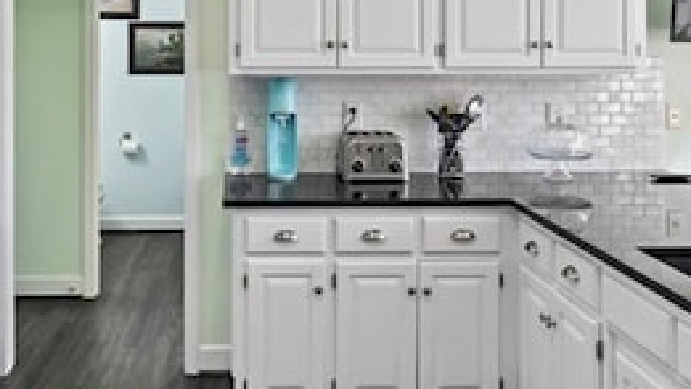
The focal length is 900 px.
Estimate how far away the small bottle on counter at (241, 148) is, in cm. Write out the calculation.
Edges: (239, 115), (239, 173)
Actual span: about 26.1 cm
Apparent span = 173 - 115 = 58 px
Depth = focal length * actual span / apparent span = 900 * 26.1 / 58 = 405.0 cm
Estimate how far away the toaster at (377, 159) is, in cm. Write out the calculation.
Edges: (337, 156), (406, 156)
Actual span: about 30.2 cm
Apparent span = 406 - 337 = 69 px
Depth = focal length * actual span / apparent span = 900 * 30.2 / 69 = 393.9 cm
